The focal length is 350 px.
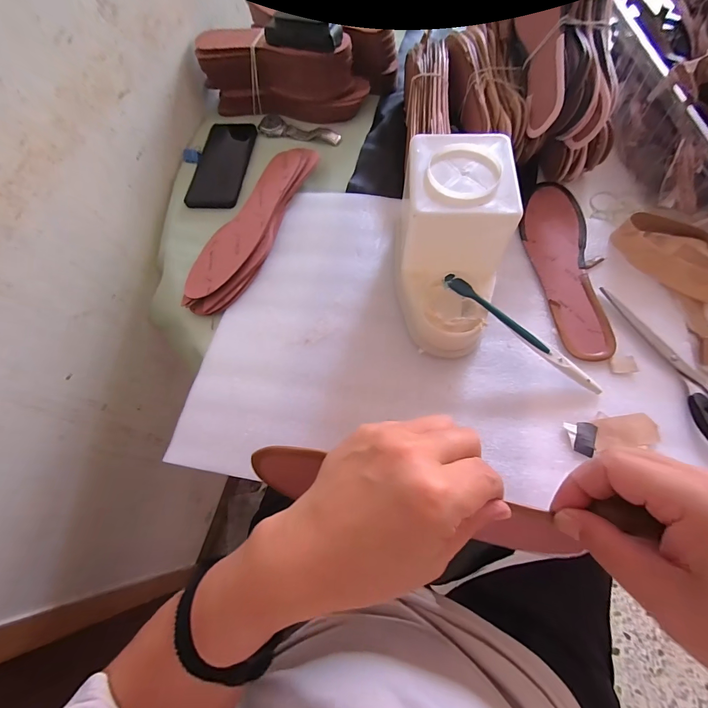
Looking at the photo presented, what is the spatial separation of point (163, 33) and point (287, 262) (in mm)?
373

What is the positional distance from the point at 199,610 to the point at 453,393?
26.7 centimetres

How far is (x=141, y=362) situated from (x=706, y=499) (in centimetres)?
63.0

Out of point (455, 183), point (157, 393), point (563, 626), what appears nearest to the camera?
point (455, 183)

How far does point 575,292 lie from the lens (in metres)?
0.385

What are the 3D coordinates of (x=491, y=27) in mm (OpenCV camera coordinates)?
(188, -445, 471)

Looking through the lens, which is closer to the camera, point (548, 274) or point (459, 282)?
point (459, 282)

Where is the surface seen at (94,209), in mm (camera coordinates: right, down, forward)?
(-318, -178, 425)

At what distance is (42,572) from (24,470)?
0.529 feet

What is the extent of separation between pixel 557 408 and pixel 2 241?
22.42 inches

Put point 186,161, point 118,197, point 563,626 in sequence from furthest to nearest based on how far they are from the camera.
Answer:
point 186,161
point 118,197
point 563,626

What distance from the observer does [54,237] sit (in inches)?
15.29

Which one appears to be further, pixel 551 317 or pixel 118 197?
pixel 118 197

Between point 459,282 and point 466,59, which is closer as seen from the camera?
point 459,282

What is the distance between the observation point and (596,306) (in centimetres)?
37.5

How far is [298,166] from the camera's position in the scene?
0.481 metres

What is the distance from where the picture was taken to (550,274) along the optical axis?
1.305ft

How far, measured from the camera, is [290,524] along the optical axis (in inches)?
7.94

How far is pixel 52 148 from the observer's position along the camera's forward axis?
0.368 meters

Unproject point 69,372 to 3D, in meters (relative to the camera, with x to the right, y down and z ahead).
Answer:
(-0.363, 0.024, 0.442)

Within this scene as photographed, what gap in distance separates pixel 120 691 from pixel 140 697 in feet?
0.057

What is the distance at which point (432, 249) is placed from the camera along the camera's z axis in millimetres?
324

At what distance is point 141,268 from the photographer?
50.9 cm
